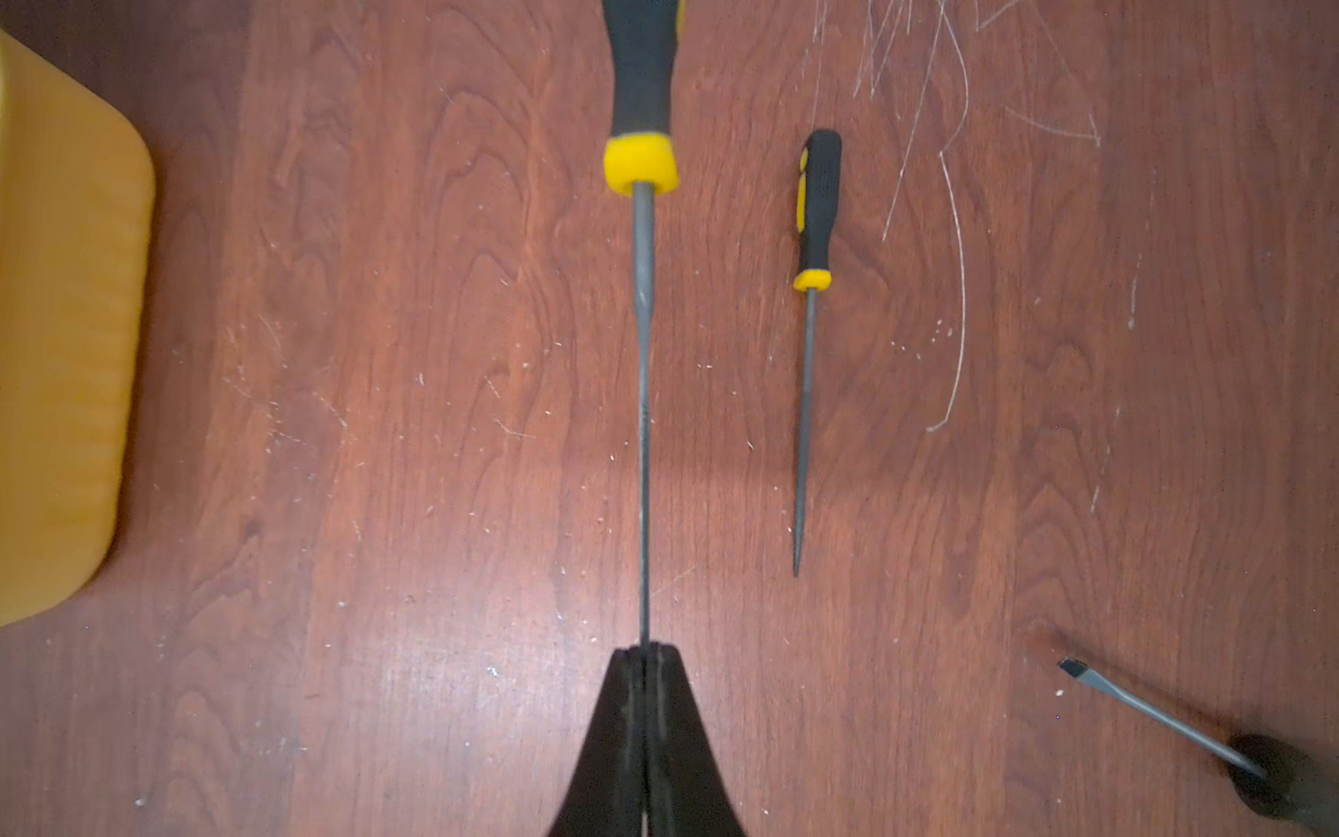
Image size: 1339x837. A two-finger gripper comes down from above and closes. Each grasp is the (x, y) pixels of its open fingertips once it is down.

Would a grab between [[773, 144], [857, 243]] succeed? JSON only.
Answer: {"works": true}

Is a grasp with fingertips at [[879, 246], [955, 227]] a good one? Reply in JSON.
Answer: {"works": false, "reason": "misses"}

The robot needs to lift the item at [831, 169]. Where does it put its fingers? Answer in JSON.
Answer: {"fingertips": [[777, 331], [835, 333]]}

